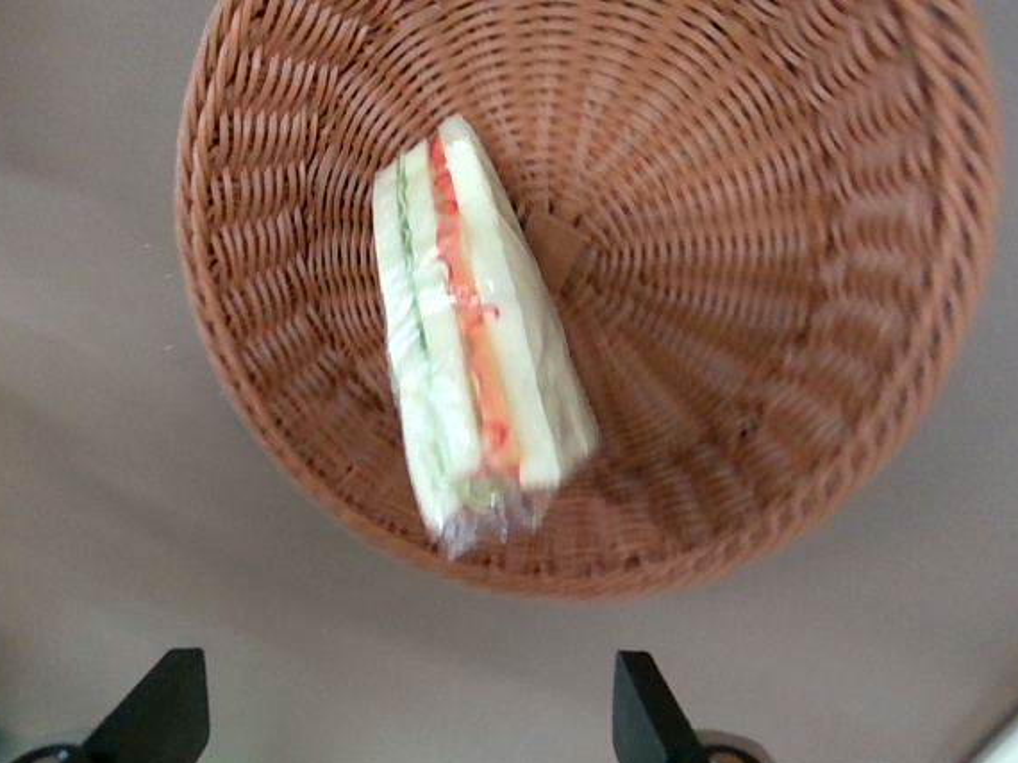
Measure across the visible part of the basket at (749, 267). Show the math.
Physical span: about 28.9 cm
Opposite edges: (191, 298), (976, 298)
Span in the image = 976 - 191 = 785 px
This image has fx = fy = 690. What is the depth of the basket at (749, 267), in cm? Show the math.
Distance = focal length * physical span / span in the image = 690 * 28.9 / 785 = 25.4 cm
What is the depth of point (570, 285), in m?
0.297
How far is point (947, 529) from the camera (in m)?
0.318
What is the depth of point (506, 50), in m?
0.265
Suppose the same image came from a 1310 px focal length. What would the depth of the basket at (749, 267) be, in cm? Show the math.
Distance = focal length * physical span / span in the image = 1310 * 28.9 / 785 = 48.2 cm
